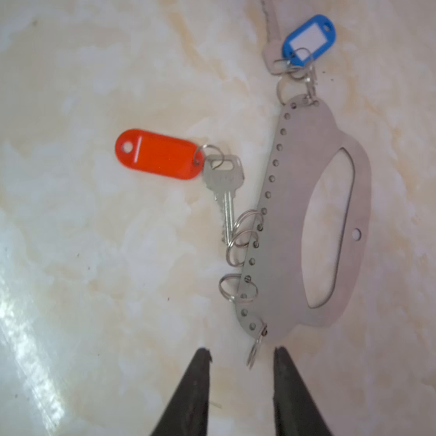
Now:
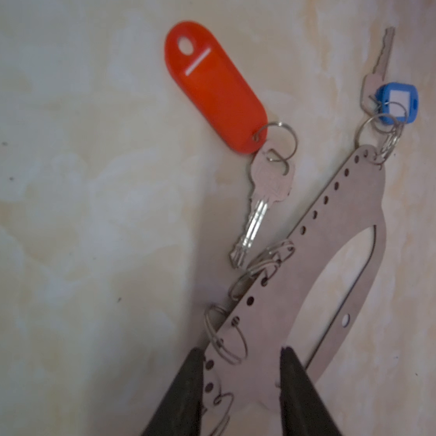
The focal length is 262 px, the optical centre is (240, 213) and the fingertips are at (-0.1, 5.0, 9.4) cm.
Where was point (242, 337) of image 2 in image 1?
[256, 287]
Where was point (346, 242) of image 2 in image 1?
[318, 178]
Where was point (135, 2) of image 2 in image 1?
[92, 147]
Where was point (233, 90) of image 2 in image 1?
[165, 147]
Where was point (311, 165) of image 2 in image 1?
[252, 146]
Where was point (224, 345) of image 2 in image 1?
[248, 296]
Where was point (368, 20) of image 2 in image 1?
[241, 10]
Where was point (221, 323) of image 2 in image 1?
[238, 283]
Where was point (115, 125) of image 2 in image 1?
[117, 213]
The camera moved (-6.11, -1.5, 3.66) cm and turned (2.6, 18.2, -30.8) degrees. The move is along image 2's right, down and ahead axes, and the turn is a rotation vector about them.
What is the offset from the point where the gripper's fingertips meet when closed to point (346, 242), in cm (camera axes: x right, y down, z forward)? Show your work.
Match in image 1: (318, 178)
Lens distortion: small
Corrected for the turn = (318, 178) rotated by (-2.6, -18.2, 30.8) degrees = (240, 212)
Shift in x = 240 − 346 = -106 px
Pixels from centre = 240 − 240 = 0 px
Depth = (focal length × move right − pixels from centre × move ahead) / shift = (262 × (-6.11) − 0 × 3.66) / (-106) = (-1600.82 − 0) / (-106) = -1600.82 / (-106) = 15.1 cm
Right of the camera = (x − centre x) × depth / focal length = (346 − 240) × 15.1 / 262 = 6.1 cm
Down from the camera = (y − centre y) × depth / focal length = (242 − 213) × 15.1 / 262 = 1.7 cm
Offset = (right, down, depth) − fingertips = (6.1, 1.7, 15.1) − (-0.1, 5.0, 9.4) = (6.2, -3.3, 5.7) cm
Is that point where the fingertips would close? no
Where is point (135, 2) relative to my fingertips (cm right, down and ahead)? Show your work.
Match in image 1: (92, 147)
Lens distortion: small
Corrected for the turn = (92, 147) rotated by (-2.6, -18.2, 30.8) degrees = (35, 39)
Shift in x = 35 − 135 = -100 px
Pixels from centre = 35 − 240 = -205 px
Depth = (focal length × move right − pixels from centre × move ahead) / shift = (262 × (-6.11) − (-205) × 3.66) / (-100) = (-1600.82 − (-750.3)) / (-100) = -850.52 / (-100) = 8.5 cm
Right of the camera ≈ -3.4 cm
Down from the camera ≈ -6.4 cm
Offset = (right, down, depth) − fingertips = (-3.4, -6.4, 8.5) − (-0.1, 5.0, 9.4) = (-3.3, -11.4, -0.9) cm
Is that point where the fingertips would close? no
